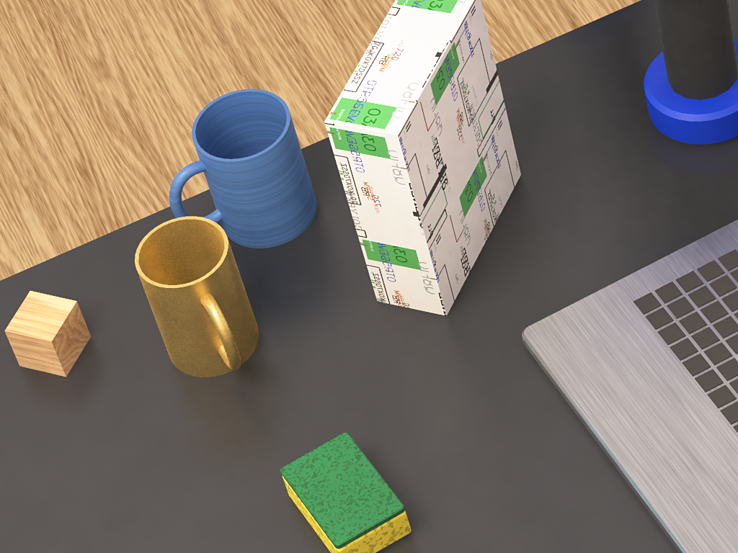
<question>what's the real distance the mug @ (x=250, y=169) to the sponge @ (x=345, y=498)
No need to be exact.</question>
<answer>Roughly 0.3 meters.</answer>
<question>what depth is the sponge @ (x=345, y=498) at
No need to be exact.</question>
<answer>Roughly 2.3 meters.</answer>
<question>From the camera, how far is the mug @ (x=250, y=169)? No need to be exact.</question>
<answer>Roughly 2.5 meters.</answer>
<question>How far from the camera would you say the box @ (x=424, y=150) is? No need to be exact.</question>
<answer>Roughly 2.3 meters.</answer>
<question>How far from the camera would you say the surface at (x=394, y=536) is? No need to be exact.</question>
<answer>Roughly 2.3 meters.</answer>
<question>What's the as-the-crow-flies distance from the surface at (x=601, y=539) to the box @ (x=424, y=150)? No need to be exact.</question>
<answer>Roughly 0.3 meters.</answer>
